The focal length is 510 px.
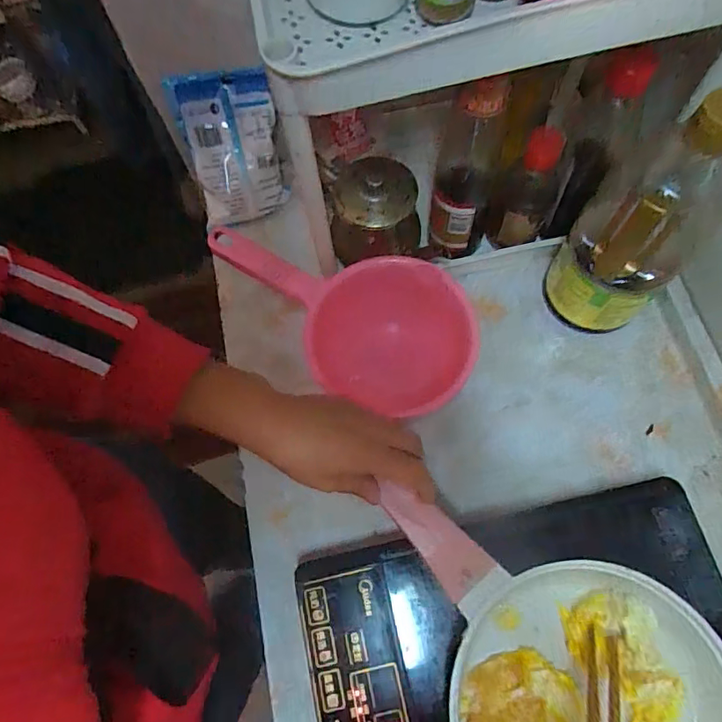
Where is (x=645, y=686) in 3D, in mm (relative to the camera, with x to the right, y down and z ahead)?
(211, 241, 374)

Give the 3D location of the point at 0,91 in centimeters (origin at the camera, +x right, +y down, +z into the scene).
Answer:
(-105.1, -78.6, 147.2)

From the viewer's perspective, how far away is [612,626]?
37.8 centimetres

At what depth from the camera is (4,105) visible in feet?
4.893

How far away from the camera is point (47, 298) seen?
0.282 meters

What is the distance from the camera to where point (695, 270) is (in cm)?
49.1

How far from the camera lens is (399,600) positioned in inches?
16.42

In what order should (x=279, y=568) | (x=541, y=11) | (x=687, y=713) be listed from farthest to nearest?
(x=279, y=568) > (x=687, y=713) > (x=541, y=11)

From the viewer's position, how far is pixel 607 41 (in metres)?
0.313

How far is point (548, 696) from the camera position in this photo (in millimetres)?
372

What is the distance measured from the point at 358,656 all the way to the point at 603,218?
418 mm

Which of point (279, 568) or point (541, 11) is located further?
point (279, 568)

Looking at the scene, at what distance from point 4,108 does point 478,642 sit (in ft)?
6.110

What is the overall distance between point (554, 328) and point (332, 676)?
396 mm

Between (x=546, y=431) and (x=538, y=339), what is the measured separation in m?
0.101

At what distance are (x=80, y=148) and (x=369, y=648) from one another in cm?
168.0

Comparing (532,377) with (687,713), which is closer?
(687,713)

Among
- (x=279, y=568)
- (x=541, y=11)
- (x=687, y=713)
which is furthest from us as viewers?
(x=279, y=568)

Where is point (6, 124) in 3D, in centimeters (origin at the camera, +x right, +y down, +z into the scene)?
(-106.8, -71.3, 152.2)

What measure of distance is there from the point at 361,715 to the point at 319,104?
1.458 feet

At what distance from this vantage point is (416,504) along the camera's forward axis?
1.279 feet

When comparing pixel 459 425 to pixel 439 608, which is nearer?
pixel 439 608

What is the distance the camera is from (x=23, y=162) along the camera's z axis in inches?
62.10
